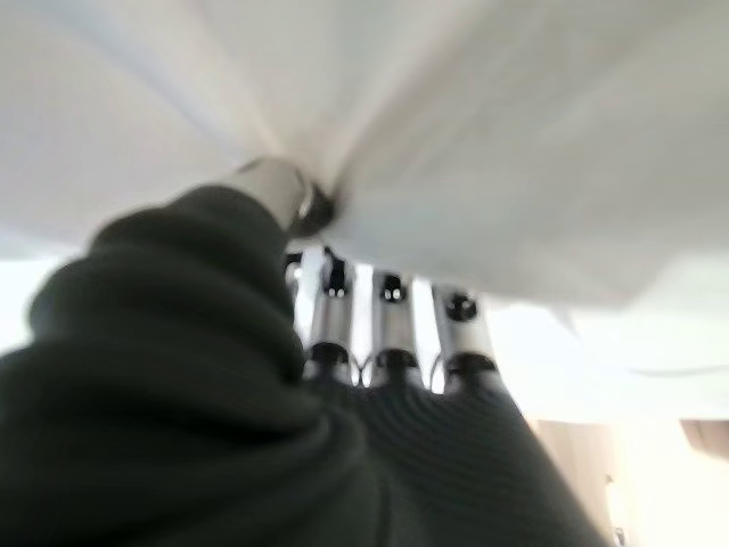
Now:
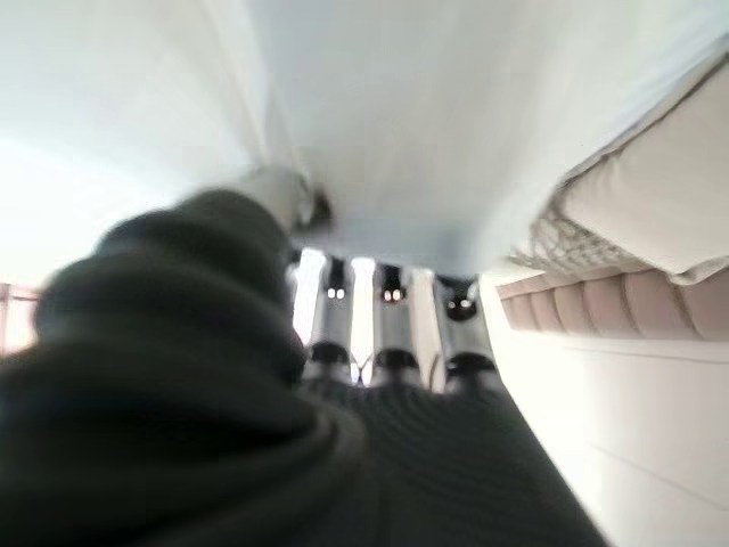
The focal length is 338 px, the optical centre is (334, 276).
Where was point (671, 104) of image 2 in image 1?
out of view
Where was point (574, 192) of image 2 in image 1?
out of view
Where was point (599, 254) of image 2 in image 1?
out of view
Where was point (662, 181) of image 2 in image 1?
out of view
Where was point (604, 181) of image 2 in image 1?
out of view
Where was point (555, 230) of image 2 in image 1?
out of view
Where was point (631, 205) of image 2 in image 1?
out of view
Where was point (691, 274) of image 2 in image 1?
out of view
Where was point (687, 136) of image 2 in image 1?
out of view
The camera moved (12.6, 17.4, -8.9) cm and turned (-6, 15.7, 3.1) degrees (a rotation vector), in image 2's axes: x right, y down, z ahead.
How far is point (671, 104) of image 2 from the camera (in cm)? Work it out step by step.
Same point in image 1: out of view, so can't triangulate
Depth by eye: about 45.9 cm
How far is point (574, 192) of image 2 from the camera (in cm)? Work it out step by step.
Same point in image 1: out of view, so can't triangulate
Depth by eye: about 71.8 cm
